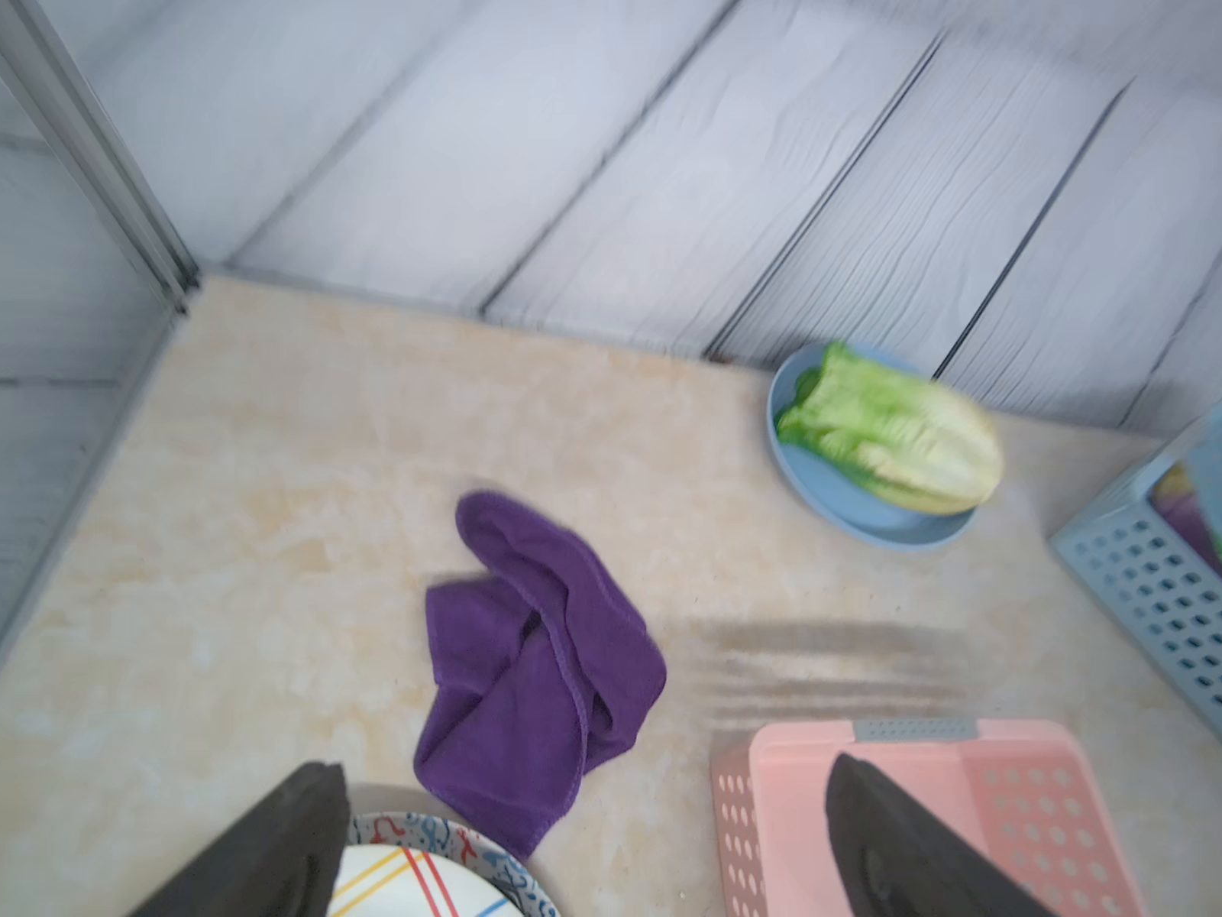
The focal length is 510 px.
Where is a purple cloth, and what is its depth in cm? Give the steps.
Location: (544, 654)
Opposite edges: (428, 631), (633, 741)
Span in pixels = √((633 − 428)² + (741 − 631)²) = 233 px
Real span ≈ 14.5 cm
Depth = focal length × real span / span in pixels = 510 × 14.5 / 233 = 31.7 cm
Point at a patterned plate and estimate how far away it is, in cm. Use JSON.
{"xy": [407, 829], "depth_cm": 29.4}
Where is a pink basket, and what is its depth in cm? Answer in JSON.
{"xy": [997, 775], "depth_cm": 33.0}
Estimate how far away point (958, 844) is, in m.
0.068
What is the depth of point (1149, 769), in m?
0.382
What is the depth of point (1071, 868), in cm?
29.0
